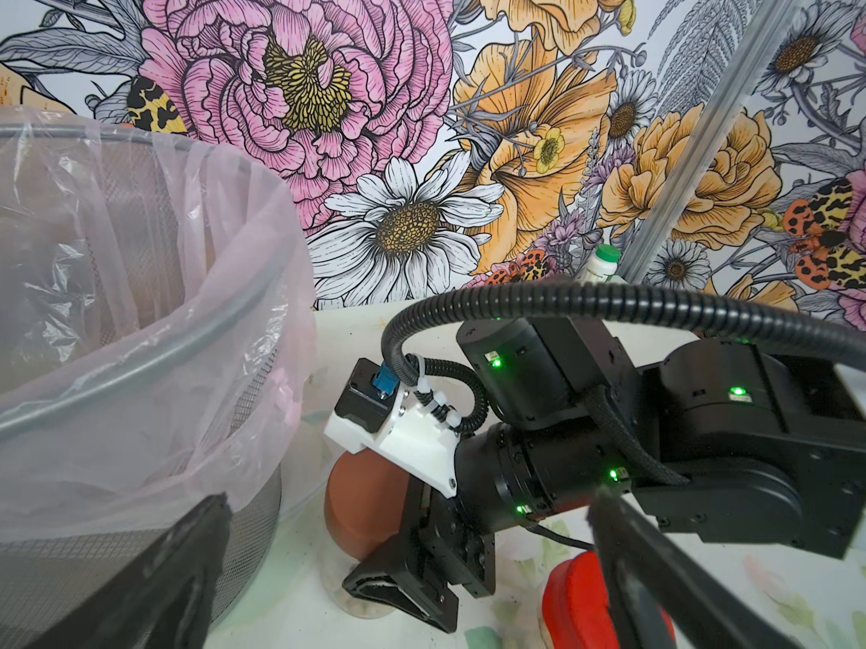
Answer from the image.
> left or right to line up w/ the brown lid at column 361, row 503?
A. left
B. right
A
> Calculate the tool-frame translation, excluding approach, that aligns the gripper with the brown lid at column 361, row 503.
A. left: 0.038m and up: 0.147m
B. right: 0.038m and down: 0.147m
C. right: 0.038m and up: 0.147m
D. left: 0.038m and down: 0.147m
D
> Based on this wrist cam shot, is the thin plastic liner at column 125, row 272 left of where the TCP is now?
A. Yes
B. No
A
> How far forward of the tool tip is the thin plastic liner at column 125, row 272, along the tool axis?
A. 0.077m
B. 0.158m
B
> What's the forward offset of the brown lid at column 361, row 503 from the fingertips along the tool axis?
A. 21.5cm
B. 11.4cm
B
